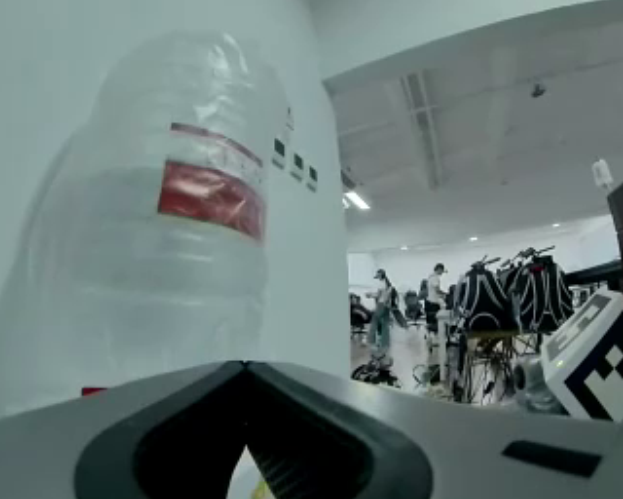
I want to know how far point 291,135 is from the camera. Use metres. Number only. 1.063
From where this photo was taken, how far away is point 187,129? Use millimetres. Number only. 256
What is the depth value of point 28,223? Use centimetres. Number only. 26.3
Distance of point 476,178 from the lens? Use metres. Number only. 5.087
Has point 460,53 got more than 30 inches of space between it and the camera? yes
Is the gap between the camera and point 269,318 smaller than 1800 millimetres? yes
